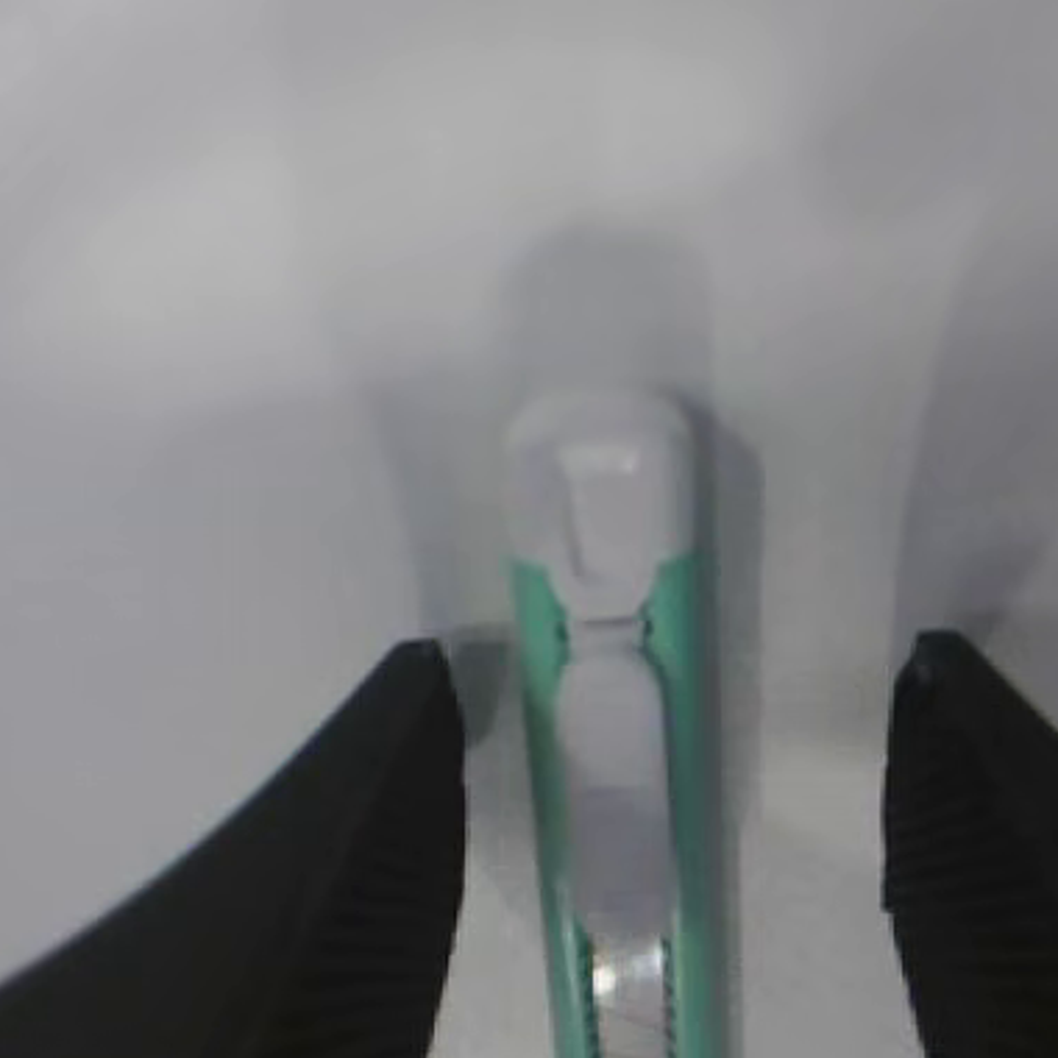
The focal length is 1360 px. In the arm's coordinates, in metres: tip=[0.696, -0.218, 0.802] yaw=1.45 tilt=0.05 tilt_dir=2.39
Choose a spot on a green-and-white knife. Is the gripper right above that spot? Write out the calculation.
Green-and-white knife: pixel (613, 725)
Spot straight below the gripper: (668, 676)
Gap right in the image ≈ -0.005 m
Gap up in the image ≈ 0.001 m
Image right, in the arm's axes = (cos(yaw), sin(yaw)) = (cos(1.45), sin(1.45)) = (0.121, 0.993)
Image up, in the arm's axes = (-sin(yaw), cos(yaw)) = (-0.993, 0.121)
Move = gap right · image right + gap up · image up = -0.005 · (0.121, 0.993) + 0.001 · (-0.993, 0.121) = (-0.002, -0.005) m
New position = tip + move = (0.696, -0.218) + (-0.002, -0.005) = (0.694, -0.223) m
Distance to move = √((-0.002)² + (-0.005)²) = 0.005 m
Lined up (within 0.02 m)? 0.005 < 0.02, so yes
